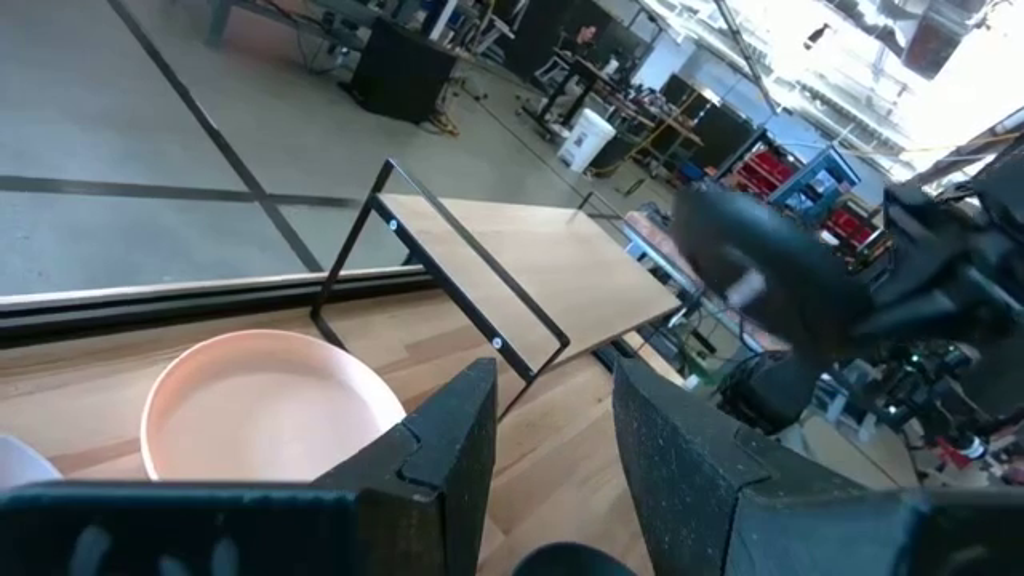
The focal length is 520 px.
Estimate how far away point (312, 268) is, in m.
1.95
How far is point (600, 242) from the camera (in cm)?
69.6
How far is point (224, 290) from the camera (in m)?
0.43
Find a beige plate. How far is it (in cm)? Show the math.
Location: (268, 405)
Opposite edges: (146, 404), (401, 407)
Size in pixels = sqrt((401 - 146)^2 + (407 - 404)^2) = 255 px
Physical size ≈ 17.8 cm
Distance from the camera = focal length * physical size / size in pixels = 520 * 17.8 / 255 = 36.3 cm
